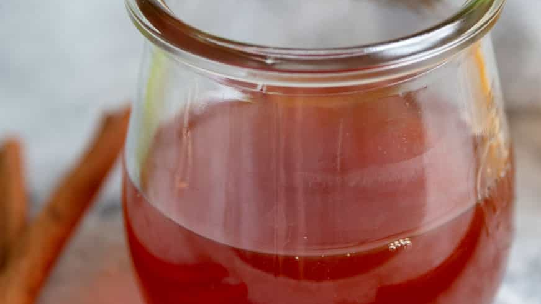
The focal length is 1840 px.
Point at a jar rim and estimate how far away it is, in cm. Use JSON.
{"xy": [333, 58], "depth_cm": 31.3}
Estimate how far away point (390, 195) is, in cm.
33.1
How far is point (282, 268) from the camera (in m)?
0.33
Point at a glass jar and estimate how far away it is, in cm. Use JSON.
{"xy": [316, 144], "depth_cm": 33.0}
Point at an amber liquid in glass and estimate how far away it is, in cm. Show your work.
Pixel: (316, 245)
Edge pixels: (130, 245), (508, 245)
Size in the image = 508 - 130 = 378 px
True size ≈ 6.9 cm
Distance from the camera = focal length * true size / size in the image = 1840 * 6.9 / 378 = 33.6 cm
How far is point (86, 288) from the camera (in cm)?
39.9
